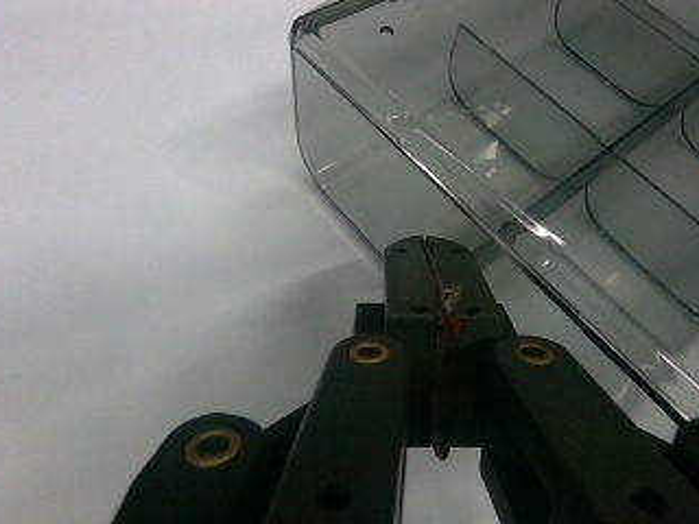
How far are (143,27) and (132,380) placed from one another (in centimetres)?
12.9

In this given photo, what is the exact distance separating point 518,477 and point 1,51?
0.198 metres

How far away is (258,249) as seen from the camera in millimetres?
135

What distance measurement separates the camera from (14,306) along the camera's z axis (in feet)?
0.404

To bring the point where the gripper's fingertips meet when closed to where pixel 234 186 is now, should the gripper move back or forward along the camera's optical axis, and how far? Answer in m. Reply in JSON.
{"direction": "forward", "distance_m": 0.033}

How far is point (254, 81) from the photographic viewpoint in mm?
167

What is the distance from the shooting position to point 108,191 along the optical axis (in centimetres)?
14.1

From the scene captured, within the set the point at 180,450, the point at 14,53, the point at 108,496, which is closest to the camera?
the point at 180,450

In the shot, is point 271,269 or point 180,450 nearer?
point 180,450

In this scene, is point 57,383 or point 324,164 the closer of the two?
point 57,383

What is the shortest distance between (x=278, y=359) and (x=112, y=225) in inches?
2.40

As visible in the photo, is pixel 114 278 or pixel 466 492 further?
pixel 114 278

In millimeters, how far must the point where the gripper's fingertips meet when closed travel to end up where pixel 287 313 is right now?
37

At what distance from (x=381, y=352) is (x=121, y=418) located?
0.073 m

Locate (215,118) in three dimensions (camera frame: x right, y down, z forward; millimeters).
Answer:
(-43, -47, 157)

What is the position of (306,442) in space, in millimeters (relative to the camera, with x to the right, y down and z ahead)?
(-5, 21, 55)

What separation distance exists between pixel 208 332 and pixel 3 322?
4.9 cm

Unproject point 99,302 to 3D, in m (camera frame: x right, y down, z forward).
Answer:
(-0.064, 0.010, 0.125)

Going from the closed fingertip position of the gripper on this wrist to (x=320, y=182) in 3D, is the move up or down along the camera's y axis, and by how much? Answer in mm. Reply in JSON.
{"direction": "up", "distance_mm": 31}

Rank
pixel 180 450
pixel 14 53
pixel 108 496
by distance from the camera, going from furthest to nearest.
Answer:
1. pixel 14 53
2. pixel 108 496
3. pixel 180 450

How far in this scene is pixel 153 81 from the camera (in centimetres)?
16.2

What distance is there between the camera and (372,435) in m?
0.056

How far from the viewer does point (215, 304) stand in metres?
0.126

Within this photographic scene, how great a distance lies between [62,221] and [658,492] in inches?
5.77

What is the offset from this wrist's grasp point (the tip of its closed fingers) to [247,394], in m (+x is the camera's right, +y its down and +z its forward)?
(-0.041, 0.024, 0.003)

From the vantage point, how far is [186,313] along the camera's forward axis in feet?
0.409

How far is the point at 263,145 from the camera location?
0.150 metres
